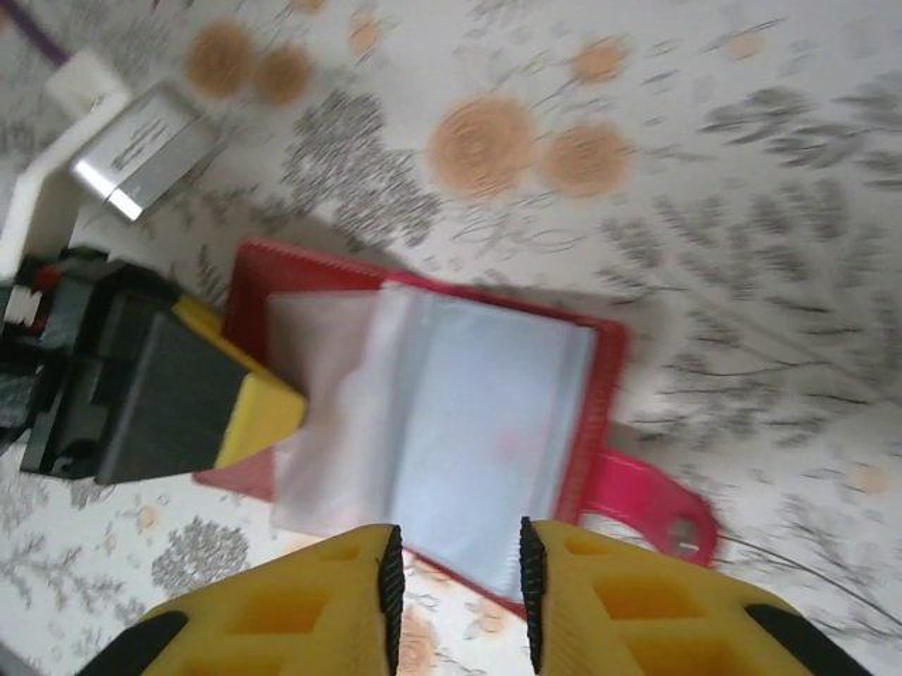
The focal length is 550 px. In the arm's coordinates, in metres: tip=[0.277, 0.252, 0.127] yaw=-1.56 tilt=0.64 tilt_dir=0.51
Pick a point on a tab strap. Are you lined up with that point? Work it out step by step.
Tab strap: at (651, 510)
Spot straight below the gripper: (559, 472)
Error right in the image ≈ 0.030 m
Error up in the image ≈ -0.012 m
Image right, in the arm's axes = (cos(yaw), sin(yaw)) = (cos(-1.56), sin(-1.56)) = (0.011, -1.000)
Image up, in the arm's axes = (-sin(yaw), cos(yaw)) = (1.000, 0.011)
Move = error right · image right + error up · image up = 0.030 · (0.011, -1.000) + (-0.012) · (1.000, 0.011) = (-0.012, -0.030) m
Target = tip + move = (0.277, 0.252) + (-0.012, -0.030) = (0.265, 0.222) m
Length of the move = √((-0.012)² + (-0.030)²) = 0.032 m
Lined up (within 0.02 m)? 0.032 ≥ 0.02, so no
